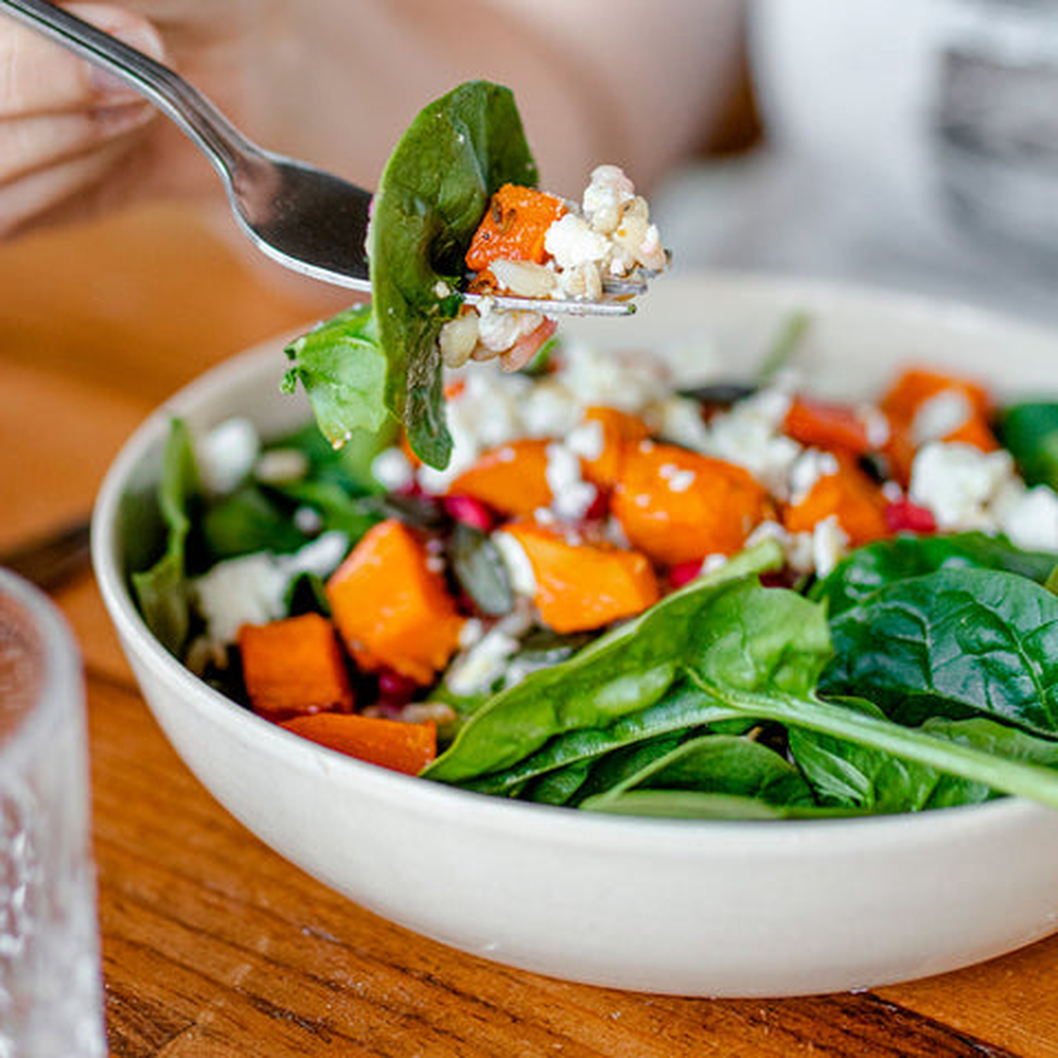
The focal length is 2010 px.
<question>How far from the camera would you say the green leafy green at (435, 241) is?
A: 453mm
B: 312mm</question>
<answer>B</answer>
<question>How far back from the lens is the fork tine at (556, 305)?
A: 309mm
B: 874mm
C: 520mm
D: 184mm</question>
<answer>A</answer>
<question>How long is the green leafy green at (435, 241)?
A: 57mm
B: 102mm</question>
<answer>A</answer>
